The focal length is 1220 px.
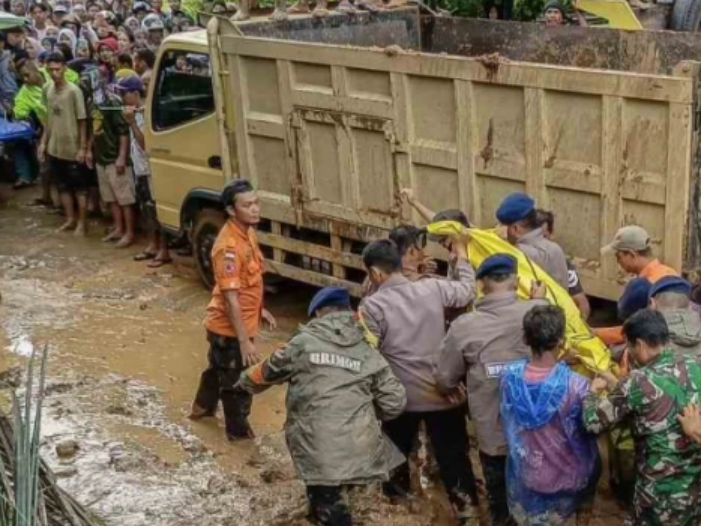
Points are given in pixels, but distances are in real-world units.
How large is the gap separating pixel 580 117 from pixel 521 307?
148 centimetres

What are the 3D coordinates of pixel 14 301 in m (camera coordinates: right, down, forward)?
(-2.52, 0.30, 9.51)

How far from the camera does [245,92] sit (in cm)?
818

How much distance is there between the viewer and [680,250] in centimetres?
594

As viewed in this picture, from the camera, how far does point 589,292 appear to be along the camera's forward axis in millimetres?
6445

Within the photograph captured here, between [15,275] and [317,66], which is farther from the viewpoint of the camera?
[15,275]

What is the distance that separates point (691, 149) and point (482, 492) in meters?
1.96

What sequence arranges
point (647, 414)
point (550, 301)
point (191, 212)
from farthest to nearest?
point (191, 212)
point (550, 301)
point (647, 414)

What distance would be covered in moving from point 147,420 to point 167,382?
589mm

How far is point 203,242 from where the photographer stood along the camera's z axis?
9130 millimetres

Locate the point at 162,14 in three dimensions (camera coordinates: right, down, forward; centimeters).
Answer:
(-272, -364, 1844)

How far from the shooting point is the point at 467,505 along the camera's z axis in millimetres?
5636

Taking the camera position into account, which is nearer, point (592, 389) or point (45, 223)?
point (592, 389)

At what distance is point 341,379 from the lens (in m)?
5.08

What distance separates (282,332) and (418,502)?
2.82 meters

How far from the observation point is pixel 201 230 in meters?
9.06

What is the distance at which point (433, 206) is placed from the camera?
7.15 meters

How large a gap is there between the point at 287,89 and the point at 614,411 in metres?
3.89

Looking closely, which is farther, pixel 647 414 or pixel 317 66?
pixel 317 66

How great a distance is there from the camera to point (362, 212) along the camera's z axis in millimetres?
7538

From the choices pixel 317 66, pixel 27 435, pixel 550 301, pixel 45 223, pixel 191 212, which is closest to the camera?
pixel 27 435

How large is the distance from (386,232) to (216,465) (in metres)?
1.77

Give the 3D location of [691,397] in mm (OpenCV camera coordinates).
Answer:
(1277, 503, 4455)
